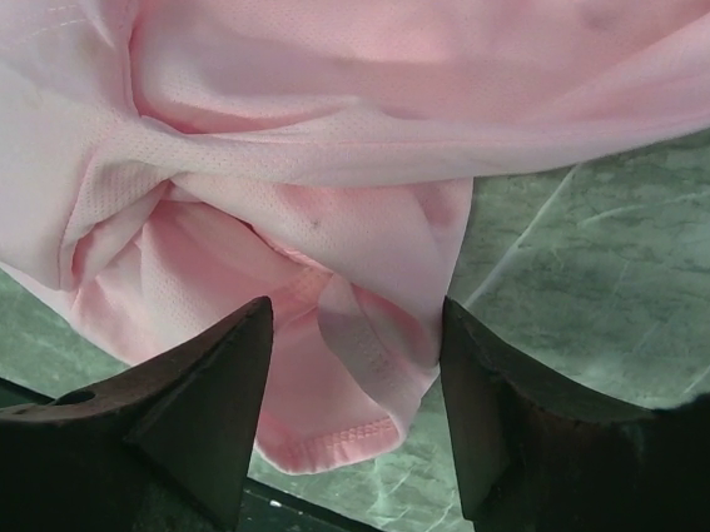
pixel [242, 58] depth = 14 cm.
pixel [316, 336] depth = 18 cm.
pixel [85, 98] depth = 12 cm.
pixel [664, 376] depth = 17 cm.
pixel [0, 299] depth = 26 cm.
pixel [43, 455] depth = 5 cm.
